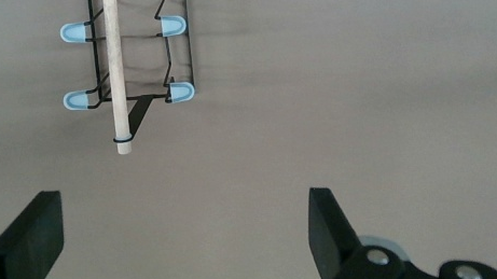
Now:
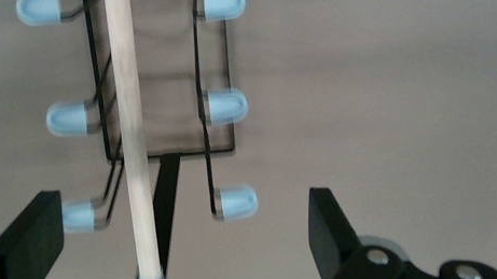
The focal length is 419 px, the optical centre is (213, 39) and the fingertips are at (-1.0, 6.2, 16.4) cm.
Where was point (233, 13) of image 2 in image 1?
out of view
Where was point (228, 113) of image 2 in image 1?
[173, 30]
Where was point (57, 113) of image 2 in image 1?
[66, 28]
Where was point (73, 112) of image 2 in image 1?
[77, 28]
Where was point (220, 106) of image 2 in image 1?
[168, 24]
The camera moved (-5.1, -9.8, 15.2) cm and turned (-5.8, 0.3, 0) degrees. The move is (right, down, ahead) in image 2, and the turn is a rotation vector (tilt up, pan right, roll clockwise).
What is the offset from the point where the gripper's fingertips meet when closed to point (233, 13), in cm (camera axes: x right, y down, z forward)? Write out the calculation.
In image 1: out of view, so can't triangulate
Depth ≈ 24.8 cm
Right of the camera = (x - centre x) · depth / focal length = (233 - 213) · 24.8 / 419 = 1.2 cm
Down from the camera = (y - centre y) · depth / focal length = (13 - 39) · 24.8 / 419 = -1.5 cm
Offset = (right, down, depth) - fingertips = (1.2, -1.5, 24.8) - (-1.0, 6.2, 16.4) = (2.2, -7.7, 8.4) cm
If I closed now, would that point be between the fingertips? no
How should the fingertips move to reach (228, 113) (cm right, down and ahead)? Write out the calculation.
In image 1: (173, 30)
Lens distortion: small
Without the rotation = (173, 30) rotated by (5.8, -0.3, 0) degrees = (170, -13)
Parallax in y = -13 - 113 = -126 px
Pixels from centre = -13 - 39 = -52 px
Depth = (focal length · move down - pixels from centre · move ahead) / parallax = (419 · (-9.8) - (-52) · 15.2) / (-126) = (-4106.2 - (-790.4)) / (-126) = -3315.8 / (-126) = 26.3 cm
Right of the camera = (x - centre x) · depth / focal length = (228 - 213) · 26.3 / 419 = 0.9 cm
Down from the camera = (y - centre y) · depth / focal length = (113 - 39) · 26.3 / 419 = 4.6 cm
Offset = (right, down, depth) - fingertips = (0.9, 4.6, 26.3) - (-1.0, 6.2, 16.4) = (1.9, -1.6, 9.9) cm
If I closed now, would that point be between the fingertips? no
